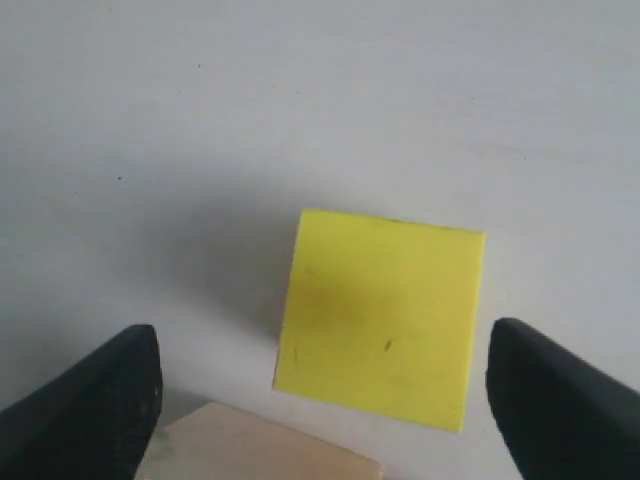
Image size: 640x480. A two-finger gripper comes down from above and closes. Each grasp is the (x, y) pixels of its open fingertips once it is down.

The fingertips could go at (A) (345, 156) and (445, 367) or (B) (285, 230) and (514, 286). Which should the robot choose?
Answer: B

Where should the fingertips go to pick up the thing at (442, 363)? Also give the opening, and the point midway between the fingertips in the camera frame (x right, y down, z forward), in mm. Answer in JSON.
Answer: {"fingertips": [[281, 289], [502, 329]], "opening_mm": 82, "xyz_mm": [25, 33, 184]}

